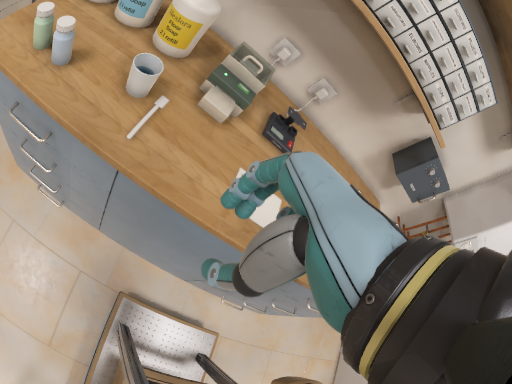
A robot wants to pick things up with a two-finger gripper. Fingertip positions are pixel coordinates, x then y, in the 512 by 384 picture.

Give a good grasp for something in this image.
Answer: [[280, 116], [300, 127]]

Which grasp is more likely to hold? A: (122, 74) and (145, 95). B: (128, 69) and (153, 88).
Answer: B

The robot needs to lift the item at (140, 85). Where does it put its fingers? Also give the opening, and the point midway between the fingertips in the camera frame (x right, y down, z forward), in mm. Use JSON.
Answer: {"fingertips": [[123, 75], [159, 86]], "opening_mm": 82, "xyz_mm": [-234, -226, 408]}

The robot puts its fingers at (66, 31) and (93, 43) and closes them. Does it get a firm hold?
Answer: No

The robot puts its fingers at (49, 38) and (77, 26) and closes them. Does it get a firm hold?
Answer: Yes

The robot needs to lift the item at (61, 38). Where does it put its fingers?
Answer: [[49, 34], [79, 33]]

